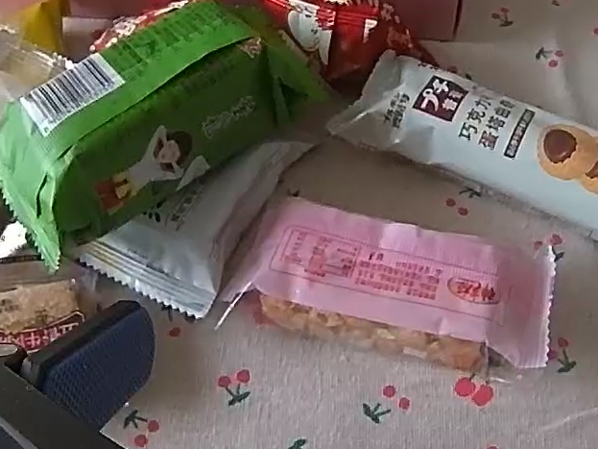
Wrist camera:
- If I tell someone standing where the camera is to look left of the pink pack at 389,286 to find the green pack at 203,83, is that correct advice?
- Yes
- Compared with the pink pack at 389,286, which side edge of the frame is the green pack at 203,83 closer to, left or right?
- Left
